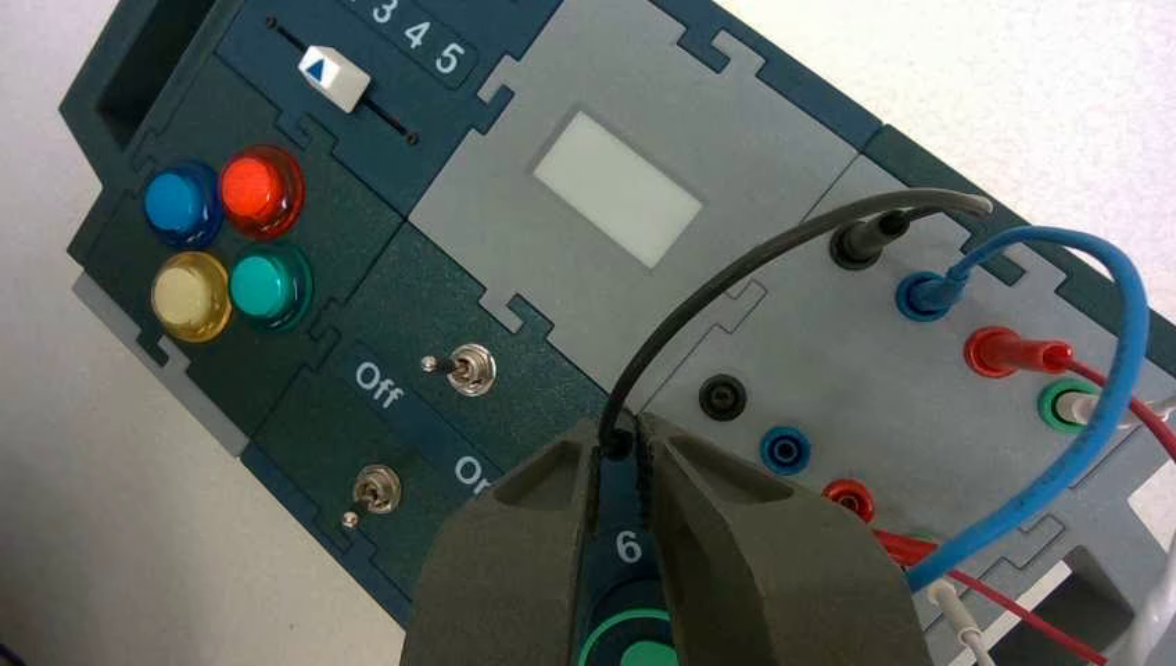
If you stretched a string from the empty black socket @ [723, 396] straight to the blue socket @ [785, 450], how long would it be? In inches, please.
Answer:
0.9
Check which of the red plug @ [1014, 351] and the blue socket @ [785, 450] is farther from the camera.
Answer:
blue socket
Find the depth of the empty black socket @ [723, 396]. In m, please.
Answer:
0.173
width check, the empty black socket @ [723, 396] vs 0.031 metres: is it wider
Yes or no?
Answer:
no
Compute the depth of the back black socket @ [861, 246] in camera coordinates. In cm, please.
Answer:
15.5
